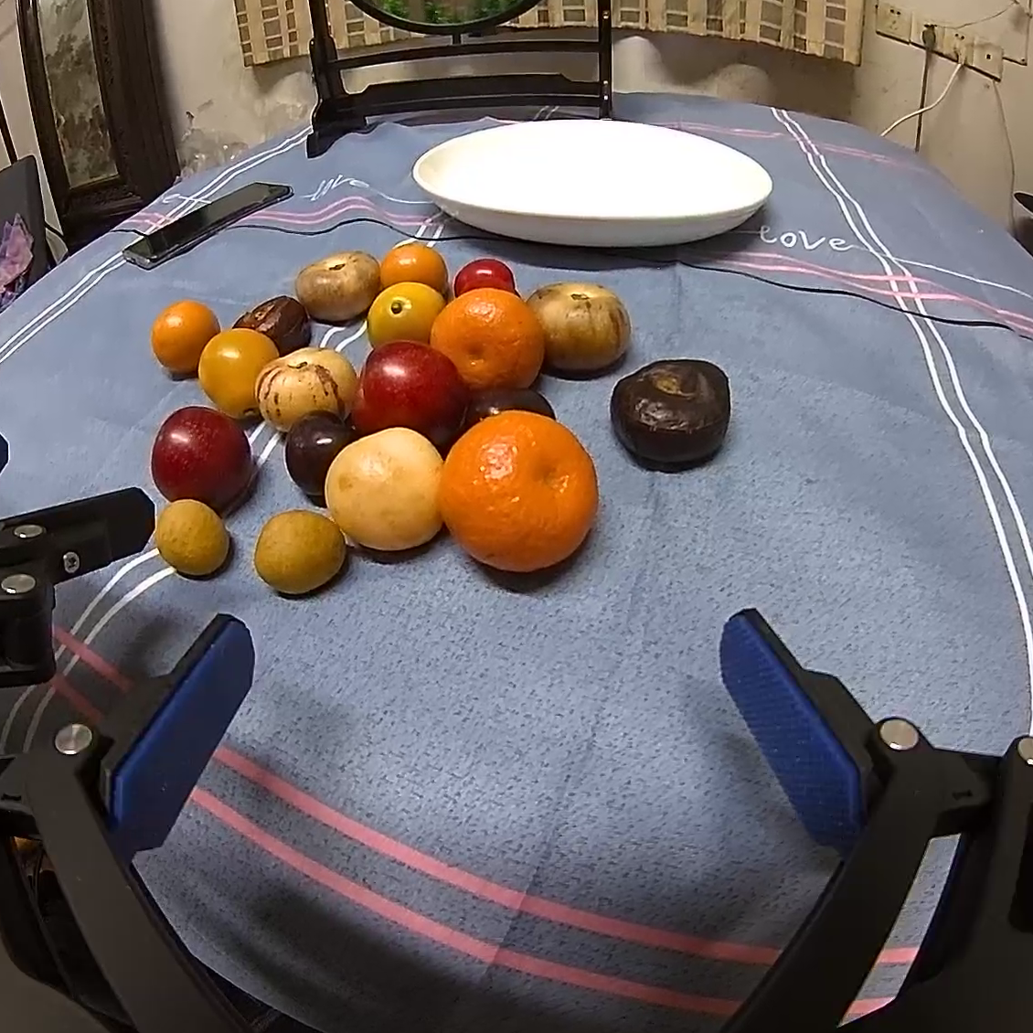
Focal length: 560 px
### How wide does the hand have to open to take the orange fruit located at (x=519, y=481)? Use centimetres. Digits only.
4.4

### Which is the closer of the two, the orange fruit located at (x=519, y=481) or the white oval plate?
orange fruit

